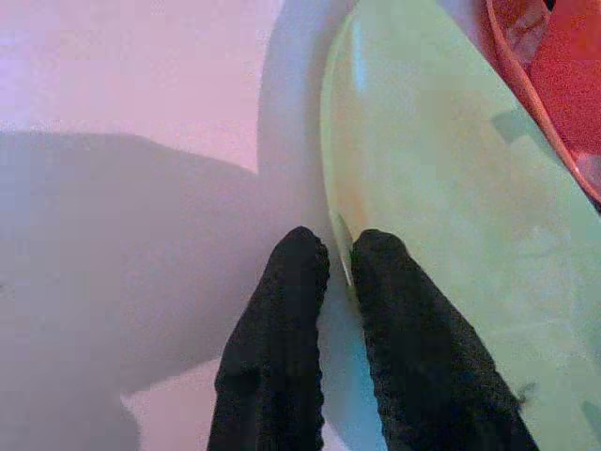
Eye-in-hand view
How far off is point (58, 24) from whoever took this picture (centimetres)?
Roughly 9.0 cm.

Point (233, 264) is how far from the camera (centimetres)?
Roughly 9.5 cm.

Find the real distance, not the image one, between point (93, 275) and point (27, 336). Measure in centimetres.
Roughly 1.6 cm.

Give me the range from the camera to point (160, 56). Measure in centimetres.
Roughly 10.3 cm.

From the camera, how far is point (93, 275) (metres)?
Roughly 0.080 m.

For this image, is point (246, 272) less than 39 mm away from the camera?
No.

